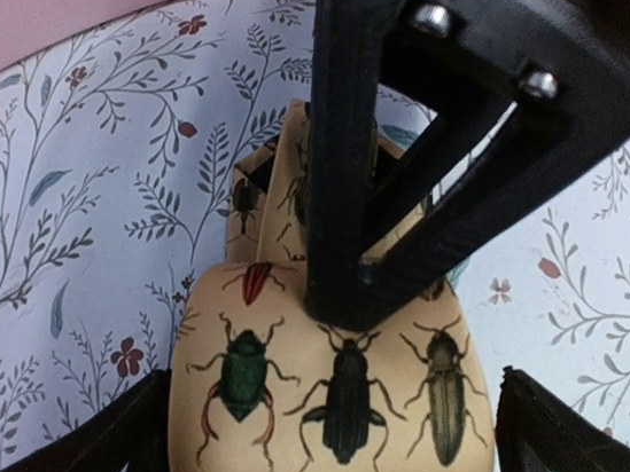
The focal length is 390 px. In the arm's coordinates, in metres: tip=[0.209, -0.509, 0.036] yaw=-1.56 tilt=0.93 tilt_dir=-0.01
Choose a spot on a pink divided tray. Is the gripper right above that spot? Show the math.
Pink divided tray: pixel (35, 0)
Spot straight below the gripper: (337, 396)
Offset right in the image ≈ -0.178 m
Offset up in the image ≈ 0.182 m
Image right, in the arm's axes = (cos(yaw), sin(yaw)) = (cos(-1.56), sin(-1.56)) = (0.011, -1.000)
Image up, in the arm's axes = (-sin(yaw), cos(yaw)) = (1.000, 0.011)
Move = offset right × image right + offset up × image up = -0.178 × (0.011, -1.000) + 0.182 × (1.000, 0.011) = (0.180, 0.180) m
Goal = tip + move = (0.209, -0.509) + (0.180, 0.180) = (0.389, -0.329) m
Distance to move = √(0.180² + 0.180²) = 0.255 m
Lined up (within 0.02 m)? 0.255 ≥ 0.02, so no
